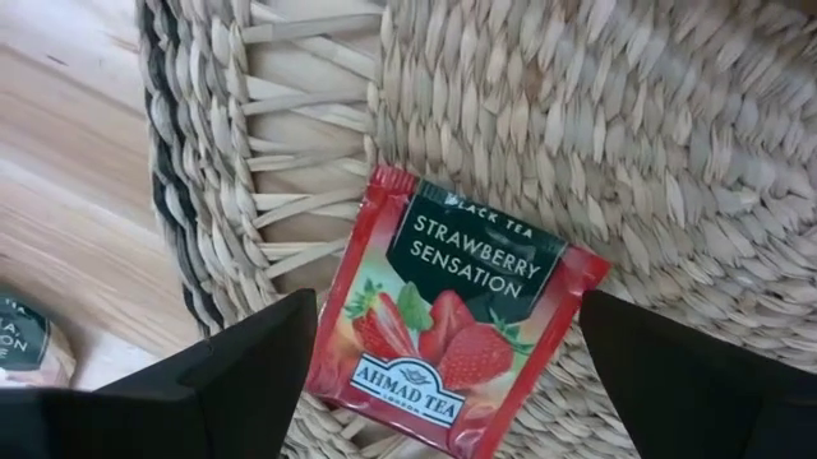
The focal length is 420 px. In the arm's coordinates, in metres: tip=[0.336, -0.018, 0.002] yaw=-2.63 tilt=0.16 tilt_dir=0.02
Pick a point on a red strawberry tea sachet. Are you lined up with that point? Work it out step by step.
Red strawberry tea sachet: pixel (456, 313)
Where the gripper would land: (450, 302)
Offset right in the picture: about 0.002 m
Offset up in the picture: about -0.002 m
Picture right, in the arm's axes = (cos(yaw), sin(yaw)) = (cos(-2.63), sin(-2.63)) = (-0.872, -0.490)
Picture up, in the arm's axes = (-sin(yaw), cos(yaw)) = (0.490, -0.872)
Move = offset right * picture right + offset up * picture up = 0.002 * (-0.872, -0.490) + (-0.002) * (0.490, -0.872) = (-0.003, 0.001) m
Goal = tip + move = (0.336, -0.018) + (-0.003, 0.001) = (0.333, -0.017) m
Distance to move = sqrt((-0.003)^2 + 0.001^2) = 0.003 m
Lined up (within 0.02 m)? 0.003 < 0.02, so yes
